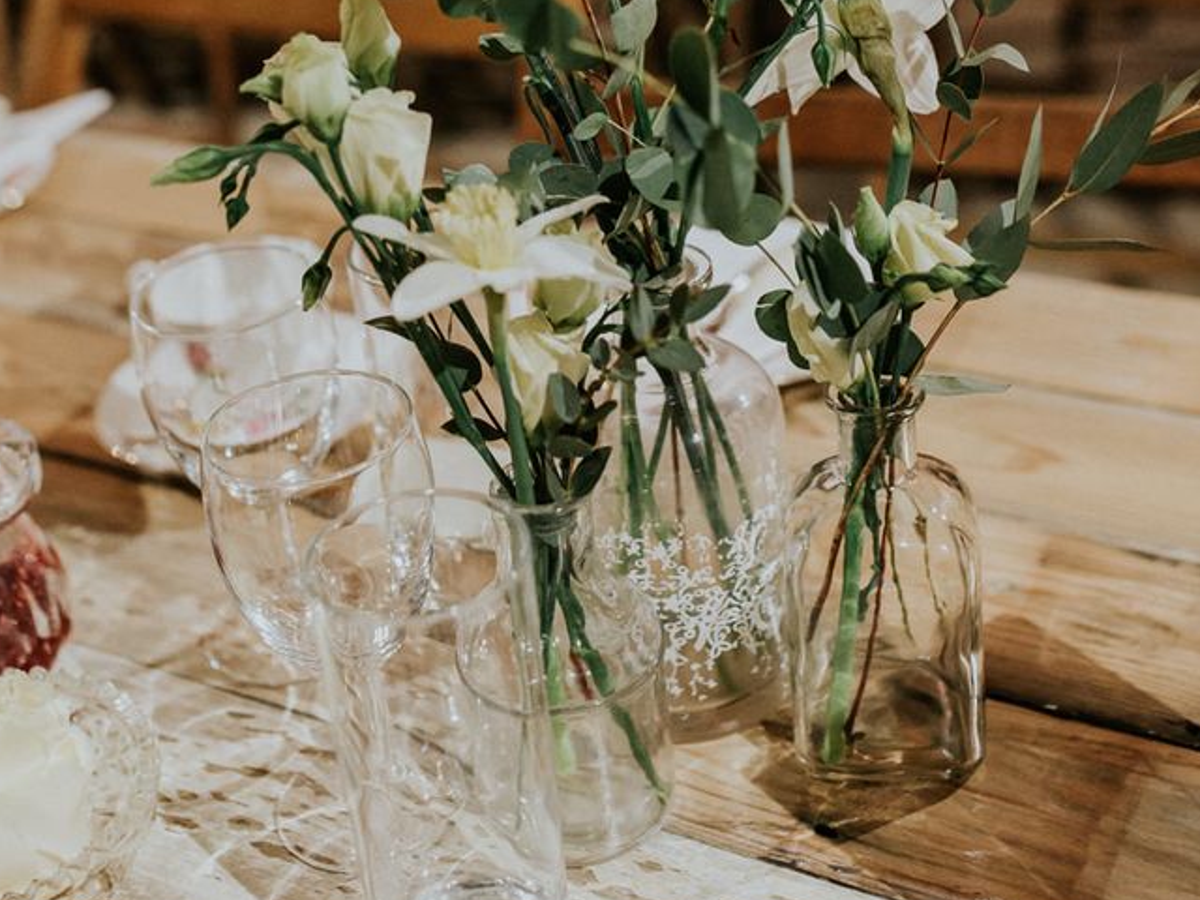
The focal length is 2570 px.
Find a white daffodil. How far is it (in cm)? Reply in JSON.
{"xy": [488, 250], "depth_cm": 67.8}
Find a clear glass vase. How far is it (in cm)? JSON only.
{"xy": [705, 525], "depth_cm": 84.0}
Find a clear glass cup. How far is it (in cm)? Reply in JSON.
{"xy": [447, 762], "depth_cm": 75.9}
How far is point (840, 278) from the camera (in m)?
0.732
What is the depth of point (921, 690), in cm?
83.6
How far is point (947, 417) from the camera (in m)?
1.049
